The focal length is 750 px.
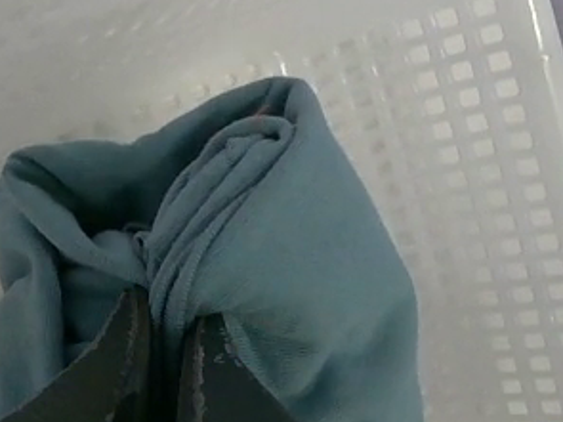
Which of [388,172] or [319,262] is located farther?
[388,172]

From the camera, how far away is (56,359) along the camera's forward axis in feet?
0.480

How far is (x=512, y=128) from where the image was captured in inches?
11.94

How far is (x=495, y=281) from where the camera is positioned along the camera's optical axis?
13.44 inches

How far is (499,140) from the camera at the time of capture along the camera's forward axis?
12.14 inches

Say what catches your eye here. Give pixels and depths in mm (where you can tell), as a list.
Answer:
- white mesh basket (516,199)
- teal-blue t-shirt (270,258): 134 mm

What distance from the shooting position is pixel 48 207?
14.0 centimetres

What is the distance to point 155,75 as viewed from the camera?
0.914 feet

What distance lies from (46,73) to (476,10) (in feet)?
0.523

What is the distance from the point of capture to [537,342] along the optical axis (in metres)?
0.343

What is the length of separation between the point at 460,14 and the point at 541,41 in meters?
0.031

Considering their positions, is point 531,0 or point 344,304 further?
point 531,0

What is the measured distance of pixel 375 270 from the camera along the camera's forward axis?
0.153m

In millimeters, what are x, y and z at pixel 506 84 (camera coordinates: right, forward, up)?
(85, 296, 48)

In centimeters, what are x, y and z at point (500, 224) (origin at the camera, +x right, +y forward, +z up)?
(9.2, 32.6, -0.6)

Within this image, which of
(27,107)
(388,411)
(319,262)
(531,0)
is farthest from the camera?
(531,0)

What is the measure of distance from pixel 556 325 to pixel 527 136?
88 millimetres

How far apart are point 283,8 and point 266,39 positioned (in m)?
0.016
